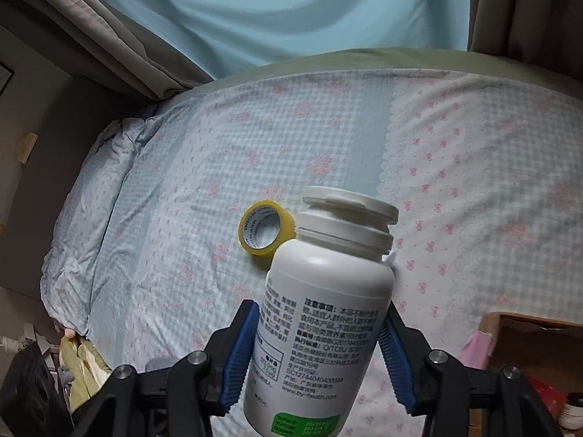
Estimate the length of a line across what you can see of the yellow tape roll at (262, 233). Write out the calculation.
True size ≈ 9.1 cm
Opposite edges: (244, 249), (284, 208)
Size in the image = sqrt((284 - 244)^2 + (249 - 208)^2) = 57 px
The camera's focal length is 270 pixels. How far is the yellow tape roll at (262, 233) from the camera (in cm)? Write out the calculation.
Distance = focal length * true size / size in the image = 270 * 9.1 / 57 = 43.1 cm
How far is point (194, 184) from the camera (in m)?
0.565
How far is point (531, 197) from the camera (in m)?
0.285
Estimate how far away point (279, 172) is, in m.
0.471
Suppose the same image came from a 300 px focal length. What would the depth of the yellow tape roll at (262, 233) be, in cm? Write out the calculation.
Distance = focal length * true size / size in the image = 300 * 9.1 / 57 = 47.9 cm
